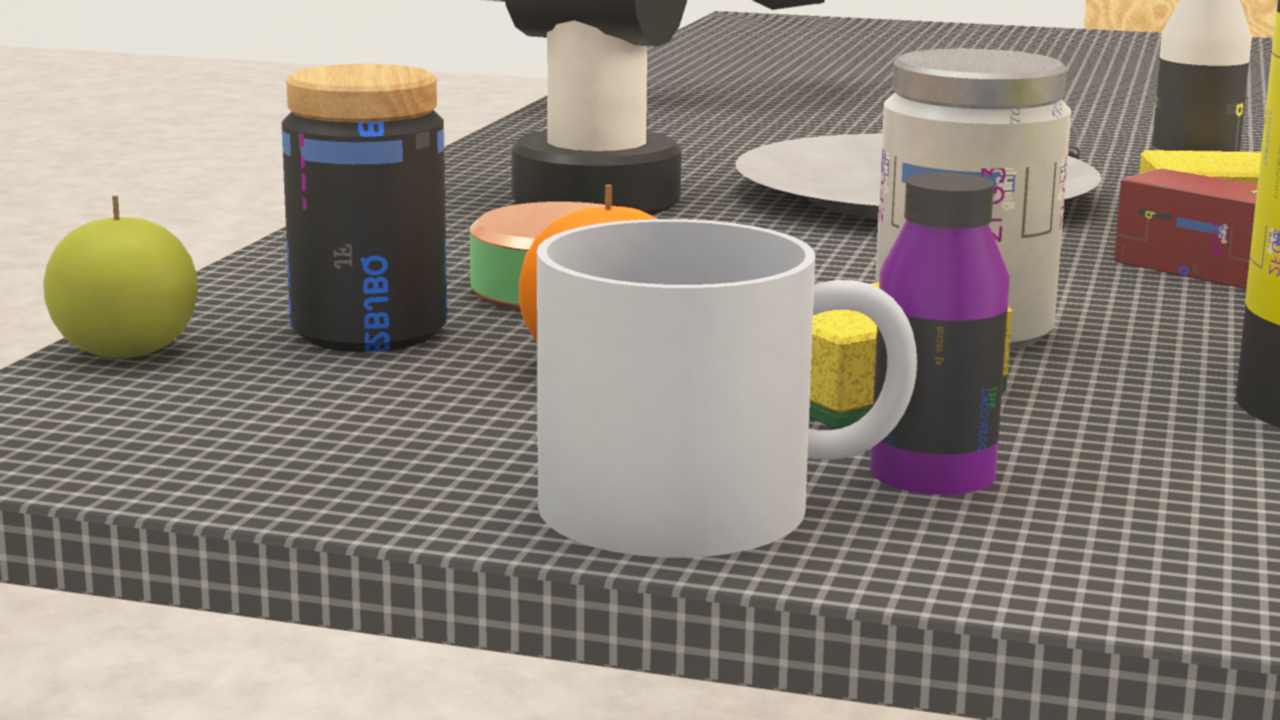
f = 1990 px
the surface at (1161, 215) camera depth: 98.6 cm.
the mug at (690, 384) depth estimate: 62.1 cm.
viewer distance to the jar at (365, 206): 82.3 cm.
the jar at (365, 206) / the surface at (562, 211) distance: 14.9 cm.
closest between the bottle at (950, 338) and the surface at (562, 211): The bottle at (950, 338).
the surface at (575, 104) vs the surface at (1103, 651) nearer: The surface at (1103, 651).
